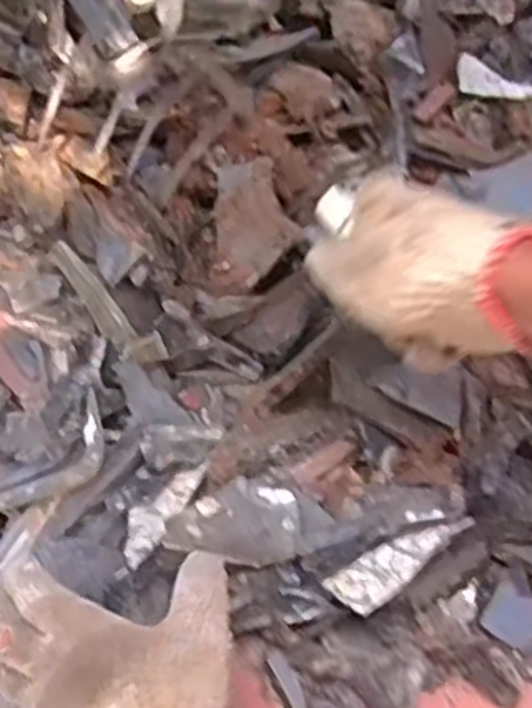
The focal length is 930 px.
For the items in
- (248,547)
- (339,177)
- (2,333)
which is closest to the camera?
(248,547)

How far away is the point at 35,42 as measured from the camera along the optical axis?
0.70m

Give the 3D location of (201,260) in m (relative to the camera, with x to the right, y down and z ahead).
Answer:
(-0.050, -0.072, 0.716)

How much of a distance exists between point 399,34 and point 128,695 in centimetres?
54.1

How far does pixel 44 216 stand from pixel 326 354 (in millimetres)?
221

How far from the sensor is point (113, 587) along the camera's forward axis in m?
0.59

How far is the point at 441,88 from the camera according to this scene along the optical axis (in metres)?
0.75

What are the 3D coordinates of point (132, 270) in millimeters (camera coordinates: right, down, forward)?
(-95, -59, 651)

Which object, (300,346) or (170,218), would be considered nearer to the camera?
(300,346)

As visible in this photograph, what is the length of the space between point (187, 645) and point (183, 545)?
11.2 cm

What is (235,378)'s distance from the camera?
0.63 meters

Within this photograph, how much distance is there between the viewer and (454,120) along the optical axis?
0.75m

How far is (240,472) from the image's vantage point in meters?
0.57

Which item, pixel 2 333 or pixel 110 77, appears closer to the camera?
pixel 2 333

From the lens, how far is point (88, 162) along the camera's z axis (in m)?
0.69

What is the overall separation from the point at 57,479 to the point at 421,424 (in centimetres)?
23.4

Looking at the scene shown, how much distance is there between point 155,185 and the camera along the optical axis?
0.74 metres

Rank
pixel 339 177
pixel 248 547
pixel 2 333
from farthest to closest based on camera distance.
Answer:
1. pixel 339 177
2. pixel 2 333
3. pixel 248 547

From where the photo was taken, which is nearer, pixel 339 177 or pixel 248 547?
pixel 248 547

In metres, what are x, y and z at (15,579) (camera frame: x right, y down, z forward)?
(-0.135, 0.122, 0.486)

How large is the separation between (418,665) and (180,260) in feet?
1.10

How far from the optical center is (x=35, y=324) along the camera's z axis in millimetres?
623

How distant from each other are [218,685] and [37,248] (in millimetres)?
346
